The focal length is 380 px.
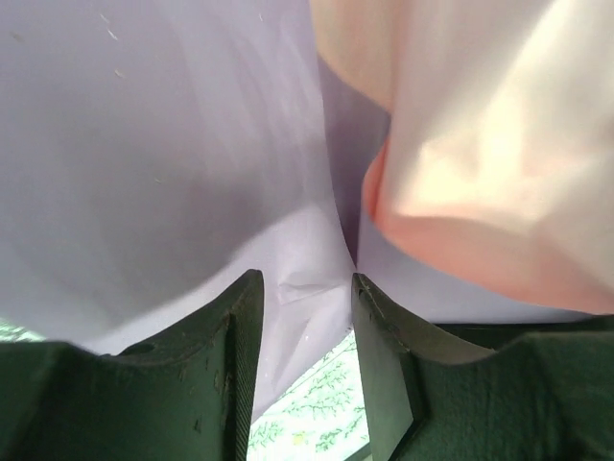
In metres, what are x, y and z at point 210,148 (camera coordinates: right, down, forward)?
(-0.041, -0.037, 0.168)

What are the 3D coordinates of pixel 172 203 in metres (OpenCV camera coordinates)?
(-0.058, -0.012, 0.165)

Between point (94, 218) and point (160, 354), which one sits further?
point (94, 218)

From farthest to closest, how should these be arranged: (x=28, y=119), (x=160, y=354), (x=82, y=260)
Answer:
(x=82, y=260), (x=28, y=119), (x=160, y=354)

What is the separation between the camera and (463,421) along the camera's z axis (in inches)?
1.86

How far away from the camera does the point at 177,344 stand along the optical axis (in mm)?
77

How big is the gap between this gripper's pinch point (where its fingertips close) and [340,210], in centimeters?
6.3

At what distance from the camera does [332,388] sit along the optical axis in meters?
0.248

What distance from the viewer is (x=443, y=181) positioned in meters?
0.180

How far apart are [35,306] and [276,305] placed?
108 millimetres

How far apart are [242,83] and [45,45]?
7.3 centimetres

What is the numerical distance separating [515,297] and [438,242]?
0.042m

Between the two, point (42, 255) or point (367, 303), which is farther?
point (42, 255)

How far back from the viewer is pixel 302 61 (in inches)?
6.74

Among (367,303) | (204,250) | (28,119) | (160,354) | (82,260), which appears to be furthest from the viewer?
(204,250)

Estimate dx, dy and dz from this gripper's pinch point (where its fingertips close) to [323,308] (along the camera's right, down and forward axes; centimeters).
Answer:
(1.1, 2.6, 6.9)

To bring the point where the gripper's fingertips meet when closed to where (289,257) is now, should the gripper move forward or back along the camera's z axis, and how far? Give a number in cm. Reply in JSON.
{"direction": "forward", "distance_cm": 5.2}

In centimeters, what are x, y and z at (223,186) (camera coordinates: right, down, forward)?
(-3.7, -2.1, 17.5)

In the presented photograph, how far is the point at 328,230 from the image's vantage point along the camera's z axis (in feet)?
0.663

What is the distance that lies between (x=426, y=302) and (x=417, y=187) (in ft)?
0.197

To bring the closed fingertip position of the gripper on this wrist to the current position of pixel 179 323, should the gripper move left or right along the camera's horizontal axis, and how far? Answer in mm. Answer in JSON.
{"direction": "left", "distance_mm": 32}

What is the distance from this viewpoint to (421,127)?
172mm

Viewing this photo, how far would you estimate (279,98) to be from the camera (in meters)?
0.176

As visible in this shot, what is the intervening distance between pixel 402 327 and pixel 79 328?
0.140 m

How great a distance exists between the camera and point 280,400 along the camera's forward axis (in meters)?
0.228

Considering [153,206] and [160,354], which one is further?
[153,206]

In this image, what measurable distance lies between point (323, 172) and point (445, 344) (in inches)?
5.14
